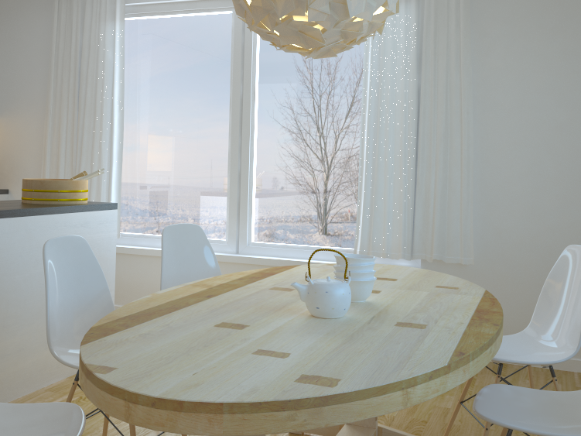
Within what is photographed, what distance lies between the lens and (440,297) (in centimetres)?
258

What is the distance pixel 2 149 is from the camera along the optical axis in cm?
577

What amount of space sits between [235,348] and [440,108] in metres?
3.04

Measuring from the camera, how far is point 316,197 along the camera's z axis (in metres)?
4.93

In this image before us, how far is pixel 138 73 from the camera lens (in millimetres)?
5379

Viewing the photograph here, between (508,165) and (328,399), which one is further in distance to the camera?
(508,165)

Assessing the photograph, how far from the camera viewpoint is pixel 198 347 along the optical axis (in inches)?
70.0

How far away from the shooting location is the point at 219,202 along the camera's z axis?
5.20 meters

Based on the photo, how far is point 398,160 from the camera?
4.51m

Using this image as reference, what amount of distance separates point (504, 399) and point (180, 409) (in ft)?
4.29

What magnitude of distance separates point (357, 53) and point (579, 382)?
2.50 meters

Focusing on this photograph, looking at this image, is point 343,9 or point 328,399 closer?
point 328,399

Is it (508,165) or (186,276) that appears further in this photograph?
(508,165)

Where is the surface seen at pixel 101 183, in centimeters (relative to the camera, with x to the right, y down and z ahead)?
(-148, -27, 531)

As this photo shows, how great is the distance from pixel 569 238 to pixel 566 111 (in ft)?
2.56

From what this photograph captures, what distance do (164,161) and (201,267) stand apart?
2.07 m

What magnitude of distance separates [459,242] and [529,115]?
3.00 feet

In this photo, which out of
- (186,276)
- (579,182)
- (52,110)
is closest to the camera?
(186,276)

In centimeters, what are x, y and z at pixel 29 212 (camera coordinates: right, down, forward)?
(-133, -3, 347)

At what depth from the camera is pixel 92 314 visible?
2764mm

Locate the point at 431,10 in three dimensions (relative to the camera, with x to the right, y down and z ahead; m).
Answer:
(0.93, -1.36, 4.42)

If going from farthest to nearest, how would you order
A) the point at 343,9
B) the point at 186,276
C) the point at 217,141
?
the point at 217,141, the point at 186,276, the point at 343,9

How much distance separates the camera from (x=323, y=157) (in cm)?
489
